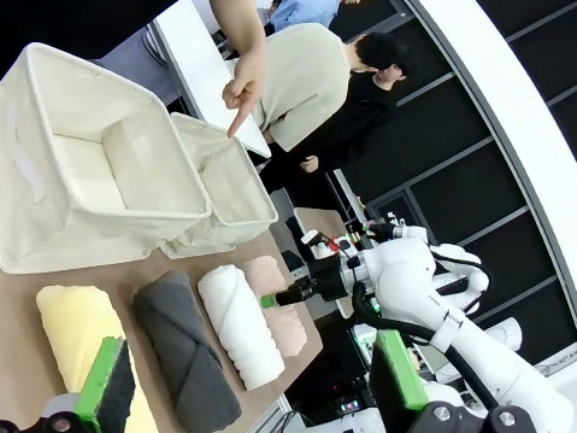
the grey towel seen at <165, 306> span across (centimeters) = 6.6
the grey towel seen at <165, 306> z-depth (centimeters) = 53.4
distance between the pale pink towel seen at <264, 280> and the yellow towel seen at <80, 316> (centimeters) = 54.2
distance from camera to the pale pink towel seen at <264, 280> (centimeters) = 90.4
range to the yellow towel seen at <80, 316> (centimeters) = 40.1
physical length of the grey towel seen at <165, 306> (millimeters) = 203
